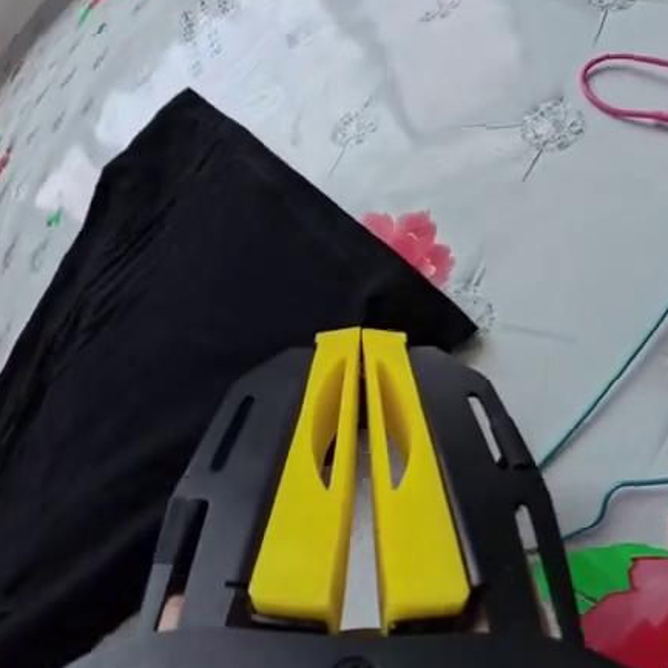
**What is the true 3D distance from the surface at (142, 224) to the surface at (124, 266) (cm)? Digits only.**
4.2

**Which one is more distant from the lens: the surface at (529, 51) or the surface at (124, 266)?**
surface at (124, 266)

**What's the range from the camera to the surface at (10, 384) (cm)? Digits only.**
42.9

